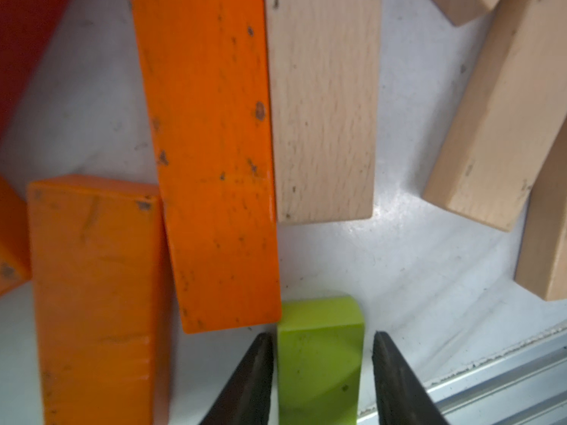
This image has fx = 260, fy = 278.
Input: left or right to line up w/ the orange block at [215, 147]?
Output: Measured against the claw, the orange block at [215, 147] lies left.
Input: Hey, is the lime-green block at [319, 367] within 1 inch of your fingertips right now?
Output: Yes.
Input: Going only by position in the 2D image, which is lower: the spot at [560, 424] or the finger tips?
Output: In the 2D image, the spot at [560, 424] appears lower than the finger tips.
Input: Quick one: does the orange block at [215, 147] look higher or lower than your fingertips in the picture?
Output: In the picture, the orange block at [215, 147] appears higher than the fingertips.
